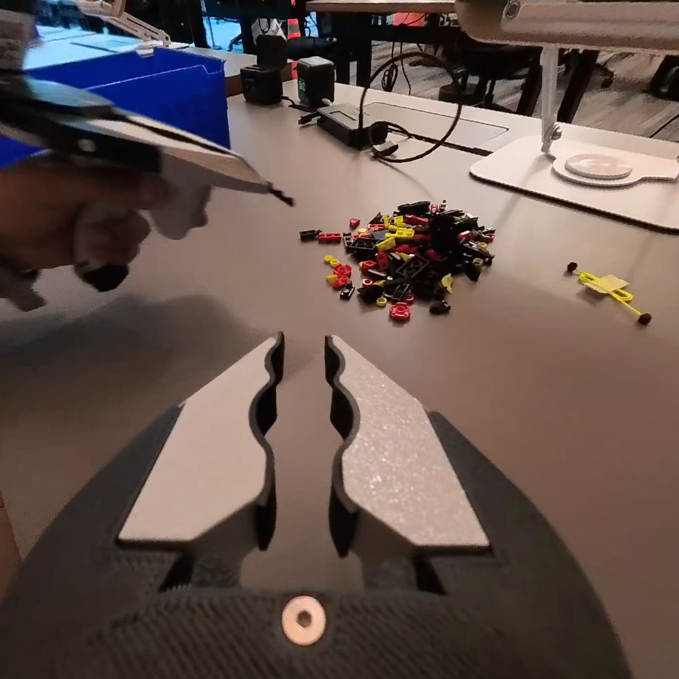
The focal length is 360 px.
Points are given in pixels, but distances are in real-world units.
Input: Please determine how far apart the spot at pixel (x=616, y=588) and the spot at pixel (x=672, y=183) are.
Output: around 43.6 cm
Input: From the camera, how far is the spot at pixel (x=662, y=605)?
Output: around 15.1 cm
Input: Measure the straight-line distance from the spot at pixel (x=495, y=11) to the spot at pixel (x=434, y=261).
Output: around 24.4 cm
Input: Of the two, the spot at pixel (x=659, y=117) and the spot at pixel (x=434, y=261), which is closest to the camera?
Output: the spot at pixel (x=434, y=261)
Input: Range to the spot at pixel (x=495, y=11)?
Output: around 37.2 cm
